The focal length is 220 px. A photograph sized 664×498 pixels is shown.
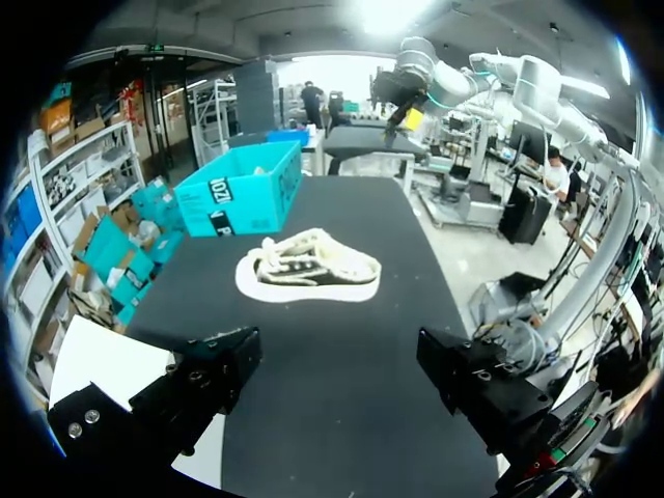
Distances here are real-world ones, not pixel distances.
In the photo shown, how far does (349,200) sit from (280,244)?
0.36m

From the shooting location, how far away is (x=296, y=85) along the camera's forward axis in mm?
3781

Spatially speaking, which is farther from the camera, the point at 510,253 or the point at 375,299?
the point at 510,253

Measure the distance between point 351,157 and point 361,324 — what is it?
49.04 inches

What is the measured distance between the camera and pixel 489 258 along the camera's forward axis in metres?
1.54

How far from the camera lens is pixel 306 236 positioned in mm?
369

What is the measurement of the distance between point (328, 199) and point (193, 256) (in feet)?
1.42

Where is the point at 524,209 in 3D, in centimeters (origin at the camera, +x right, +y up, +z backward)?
(174.2, 43.6, -147.4)

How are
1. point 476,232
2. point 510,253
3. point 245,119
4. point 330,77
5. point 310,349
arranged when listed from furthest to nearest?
point 330,77, point 476,232, point 510,253, point 245,119, point 310,349

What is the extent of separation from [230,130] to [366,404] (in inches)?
180.42

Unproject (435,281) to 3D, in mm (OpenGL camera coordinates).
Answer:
(193, -52, -408)

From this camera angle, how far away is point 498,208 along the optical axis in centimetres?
166.4

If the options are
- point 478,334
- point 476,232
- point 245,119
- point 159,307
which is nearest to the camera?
point 159,307

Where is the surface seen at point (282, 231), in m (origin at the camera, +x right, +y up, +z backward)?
(-0.140, 0.059, -0.539)

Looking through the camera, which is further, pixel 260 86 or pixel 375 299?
pixel 260 86

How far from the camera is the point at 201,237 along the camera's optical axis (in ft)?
1.74

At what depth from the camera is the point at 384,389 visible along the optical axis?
10.10 inches

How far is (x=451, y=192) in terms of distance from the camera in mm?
2129

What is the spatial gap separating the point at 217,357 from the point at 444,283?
1.395 ft

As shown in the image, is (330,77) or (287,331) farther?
(330,77)

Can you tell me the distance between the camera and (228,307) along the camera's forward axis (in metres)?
0.36

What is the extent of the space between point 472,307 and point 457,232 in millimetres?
988

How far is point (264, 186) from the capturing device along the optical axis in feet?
1.48
